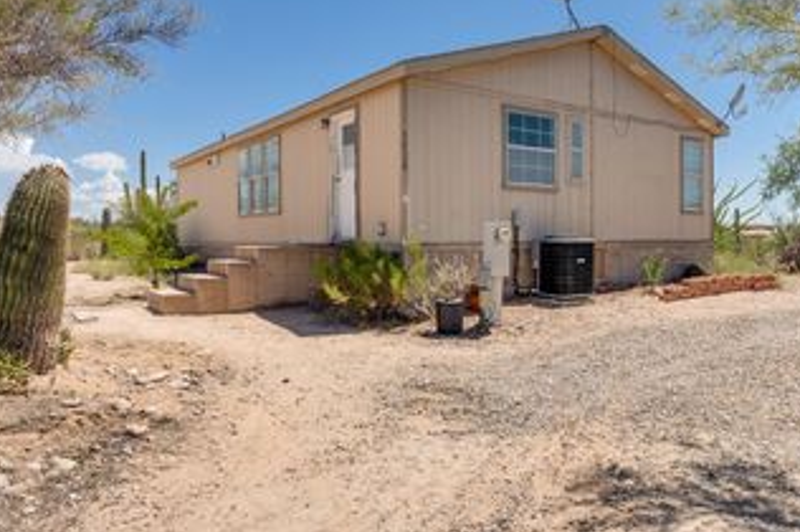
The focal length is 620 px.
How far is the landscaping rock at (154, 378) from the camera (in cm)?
516.6
